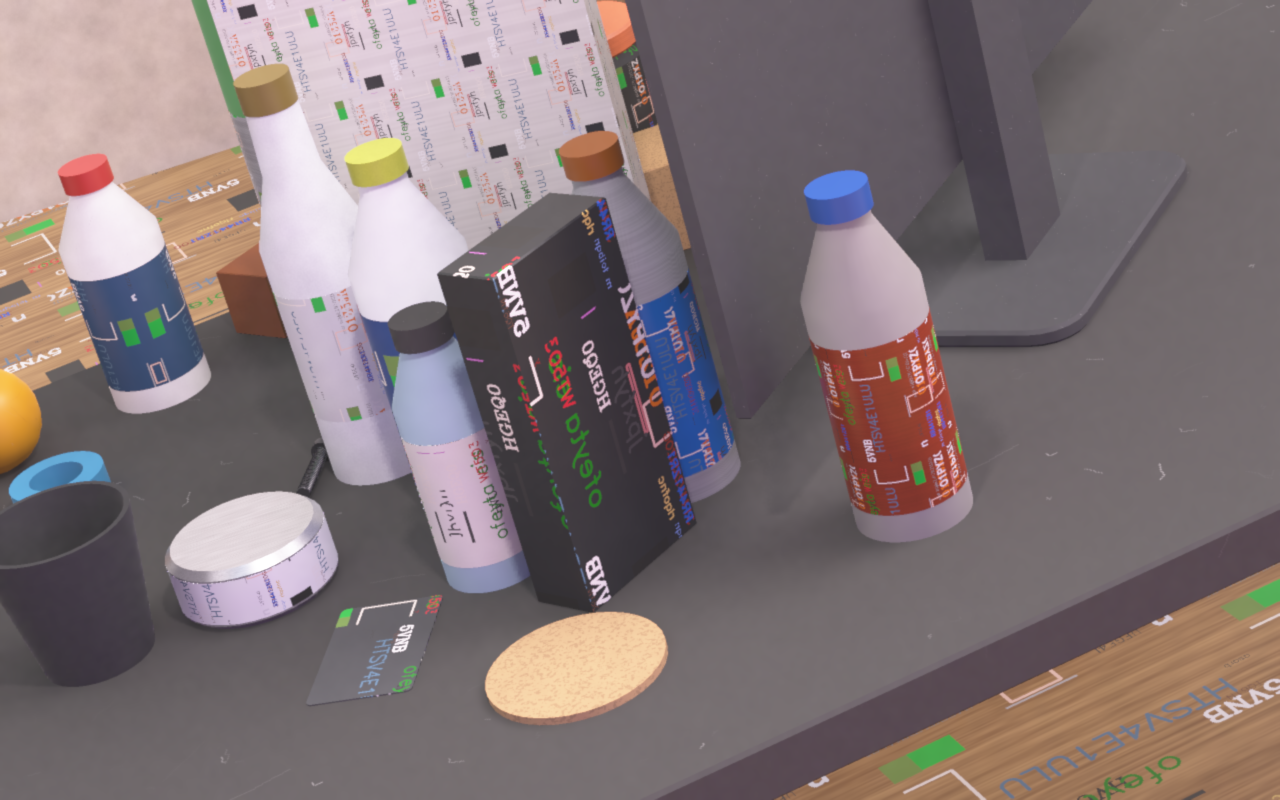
Which has the larger distance to the camera, pixel x=208, y=68 or pixel x=795, y=446?
Answer: pixel x=208, y=68
How far does the can at pixel x=251, y=560 lie from the point of view of this shot?
Answer: 152 cm
Give me the range from the camera to pixel x=308, y=530.
Answer: 153 cm
what is distance of the bottle at pixel x=880, y=370 to the camera
Answer: 140 cm
Tell me how far it is between pixel x=308, y=530 and the bottle at pixel x=880, y=370.
Answer: 32 cm
How far off is the monitor at pixel x=904, y=128 from whoever took this picture?
Answer: 158 cm
How long would a straight line from the monitor at pixel x=904, y=128 to the can at pixel x=251, y=560 be?
Answer: 41 cm
